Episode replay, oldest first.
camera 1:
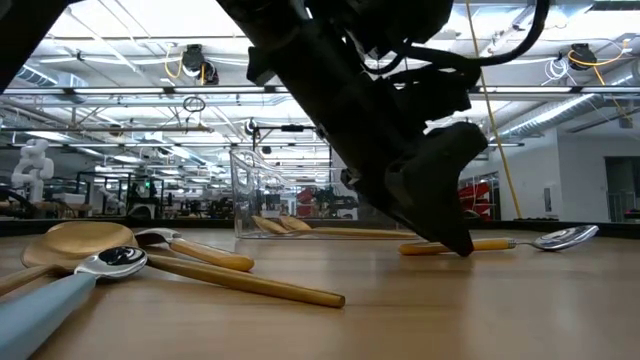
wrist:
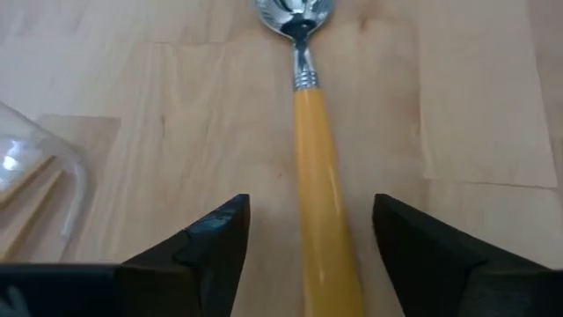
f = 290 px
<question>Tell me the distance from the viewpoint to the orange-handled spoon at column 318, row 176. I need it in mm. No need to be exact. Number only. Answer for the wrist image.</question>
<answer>101</answer>
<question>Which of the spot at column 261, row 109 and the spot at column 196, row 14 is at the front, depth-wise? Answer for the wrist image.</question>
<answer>spot at column 261, row 109</answer>
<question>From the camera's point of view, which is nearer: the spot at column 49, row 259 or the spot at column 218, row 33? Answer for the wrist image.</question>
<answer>spot at column 49, row 259</answer>
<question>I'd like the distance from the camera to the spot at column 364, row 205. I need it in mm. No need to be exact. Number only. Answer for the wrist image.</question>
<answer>103</answer>
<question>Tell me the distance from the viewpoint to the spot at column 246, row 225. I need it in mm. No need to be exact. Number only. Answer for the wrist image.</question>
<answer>97</answer>
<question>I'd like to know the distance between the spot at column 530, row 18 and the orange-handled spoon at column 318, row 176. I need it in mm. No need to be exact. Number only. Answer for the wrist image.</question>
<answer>107</answer>
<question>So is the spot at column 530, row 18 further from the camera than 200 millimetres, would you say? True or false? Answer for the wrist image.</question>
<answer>false</answer>
